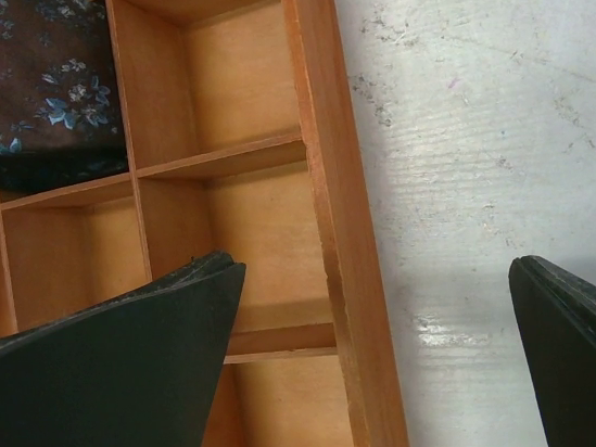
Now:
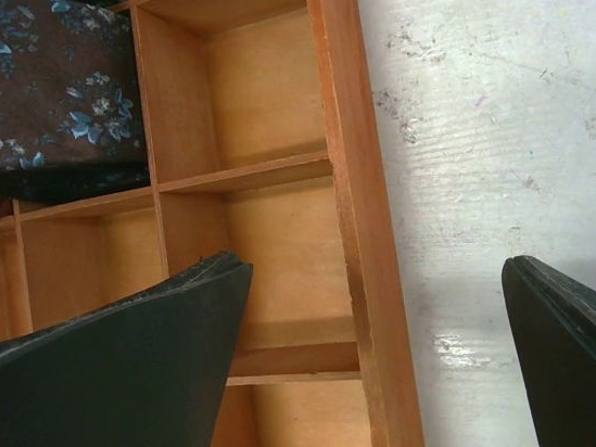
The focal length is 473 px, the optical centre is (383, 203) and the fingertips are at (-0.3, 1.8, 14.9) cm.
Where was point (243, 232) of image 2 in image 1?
[224, 218]
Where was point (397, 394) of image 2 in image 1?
[375, 372]
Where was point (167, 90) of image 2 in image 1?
[145, 78]
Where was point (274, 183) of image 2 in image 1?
[253, 169]
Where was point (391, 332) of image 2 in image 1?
[368, 312]
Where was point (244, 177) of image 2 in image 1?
[221, 161]
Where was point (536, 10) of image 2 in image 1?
out of view
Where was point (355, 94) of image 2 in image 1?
[329, 78]
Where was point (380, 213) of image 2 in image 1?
[357, 195]
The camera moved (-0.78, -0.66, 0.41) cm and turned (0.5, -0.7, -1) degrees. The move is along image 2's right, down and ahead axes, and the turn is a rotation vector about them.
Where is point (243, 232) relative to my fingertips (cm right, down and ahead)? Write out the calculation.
Same point in image 1: (224, 218)
Lens distortion: small
With the camera's turn undone = (224, 218) rotated by (-0.5, 0.7, 1) degrees = (230, 219)
Shift in x = 230 - 243 = -13 px
Pixels from centre = 230 - 383 = -153 px
Depth = (focal length * move right - pixels from centre * move ahead) / shift = (473 * (-0.78) - (-153) * 0.41) / (-13) = (-368.94 - (-62.73)) / (-13) = -306.21 / (-13) = 23.6 cm
Right of the camera = (x - centre x) * depth / focal length = (243 - 383) * 23.6 / 473 = -7.0 cm
Down from the camera = (y - centre y) * depth / focal length = (232 - 203) * 23.6 / 473 = 1.4 cm
Offset = (right, down, depth) - fingertips = (-7.0, 1.4, 23.6) - (-0.3, 1.8, 14.9) = (-6.7, -0.4, 8.7) cm
Between the fingers? no
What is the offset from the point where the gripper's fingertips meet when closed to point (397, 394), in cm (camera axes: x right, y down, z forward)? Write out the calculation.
Same point in image 1: (375, 372)
Lens distortion: small
With the camera's turn undone = (375, 372) rotated by (-0.5, 0.7, 1) degrees = (378, 377)
Shift in x = 378 - 397 = -19 px
Pixels from centre = 378 - 383 = -5 px
Depth = (focal length * move right - pixels from centre * move ahead) / shift = (473 * (-0.78) - (-5) * 0.41) / (-19) = (-368.94 - (-2.05)) / (-19) = -366.89 / (-19) = 19.3 cm
Right of the camera = (x - centre x) * depth / focal length = (397 - 383) * 19.3 / 473 = 0.6 cm
Down from the camera = (y - centre y) * depth / focal length = (394 - 203) * 19.3 / 473 = 7.8 cm
Offset = (right, down, depth) - fingertips = (0.6, 7.8, 19.3) - (-0.3, 1.8, 14.9) = (0.9, 6.0, 4.4) cm
Between the fingers? no
